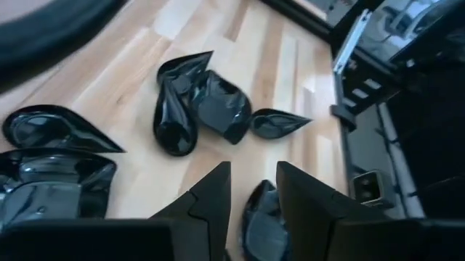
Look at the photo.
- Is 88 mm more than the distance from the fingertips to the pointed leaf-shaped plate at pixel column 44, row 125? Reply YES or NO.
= NO
